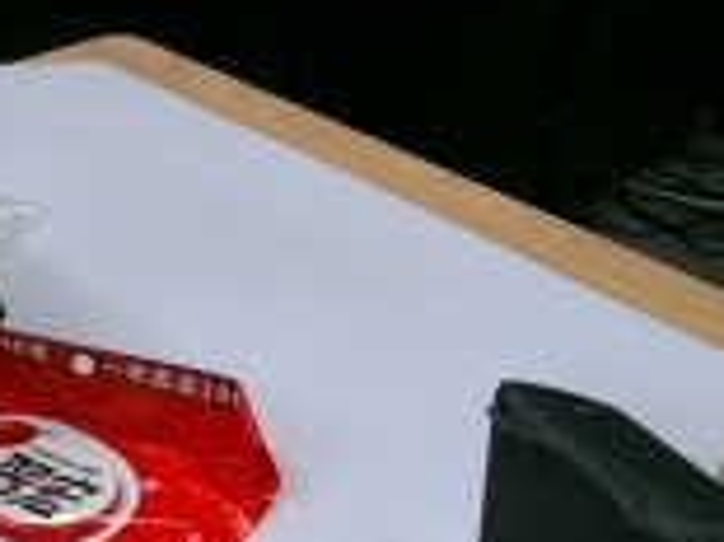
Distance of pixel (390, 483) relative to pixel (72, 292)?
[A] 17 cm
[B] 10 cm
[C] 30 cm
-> [A] 17 cm
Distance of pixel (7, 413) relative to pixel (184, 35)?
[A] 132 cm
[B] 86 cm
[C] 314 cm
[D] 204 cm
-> [A] 132 cm
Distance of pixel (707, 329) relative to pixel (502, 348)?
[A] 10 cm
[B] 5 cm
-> [A] 10 cm
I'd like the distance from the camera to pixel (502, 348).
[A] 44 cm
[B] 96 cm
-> [A] 44 cm
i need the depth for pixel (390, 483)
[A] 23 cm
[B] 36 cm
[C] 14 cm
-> [B] 36 cm
